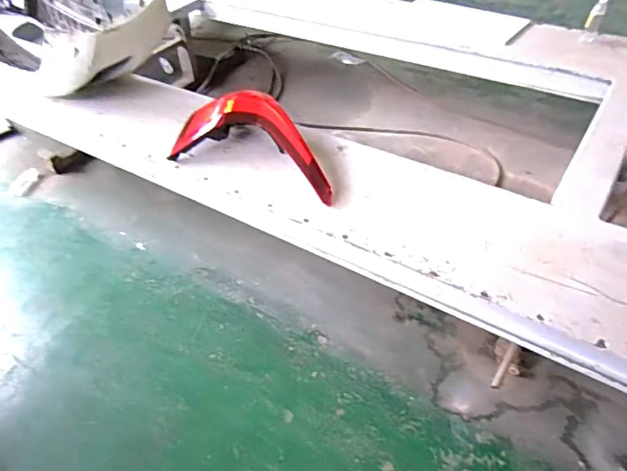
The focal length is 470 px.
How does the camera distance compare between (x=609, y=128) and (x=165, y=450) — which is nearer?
(x=165, y=450)

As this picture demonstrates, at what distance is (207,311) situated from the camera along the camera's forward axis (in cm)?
195.3

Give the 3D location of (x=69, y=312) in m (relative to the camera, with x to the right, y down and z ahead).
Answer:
(-1.132, 0.360, 2.079)

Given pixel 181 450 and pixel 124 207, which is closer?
pixel 181 450

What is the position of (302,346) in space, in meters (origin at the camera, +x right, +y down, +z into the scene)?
(-0.048, 0.442, 1.815)

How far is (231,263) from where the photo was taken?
7.108 ft

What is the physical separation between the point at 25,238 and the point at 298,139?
1763 millimetres

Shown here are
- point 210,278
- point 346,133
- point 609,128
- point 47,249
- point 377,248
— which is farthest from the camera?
point 346,133

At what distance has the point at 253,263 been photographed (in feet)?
7.09

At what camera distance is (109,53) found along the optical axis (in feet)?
6.37

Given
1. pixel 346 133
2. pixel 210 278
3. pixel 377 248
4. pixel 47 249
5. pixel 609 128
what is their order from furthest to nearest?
pixel 346 133
pixel 47 249
pixel 210 278
pixel 609 128
pixel 377 248

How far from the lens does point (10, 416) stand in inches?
64.94

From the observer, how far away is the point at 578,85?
2207 millimetres

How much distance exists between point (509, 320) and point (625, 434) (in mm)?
672

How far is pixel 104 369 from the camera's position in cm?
177.2

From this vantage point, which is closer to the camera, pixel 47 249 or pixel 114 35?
pixel 114 35

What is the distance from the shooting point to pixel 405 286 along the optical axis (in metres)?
1.41

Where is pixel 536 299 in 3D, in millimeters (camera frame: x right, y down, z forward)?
(586, 175, 1261)

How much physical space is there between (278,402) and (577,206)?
1187 mm

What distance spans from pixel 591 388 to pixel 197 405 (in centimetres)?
137.4

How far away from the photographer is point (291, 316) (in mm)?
1933

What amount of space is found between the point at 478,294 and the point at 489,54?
5.465 feet

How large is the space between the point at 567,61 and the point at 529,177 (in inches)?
21.35
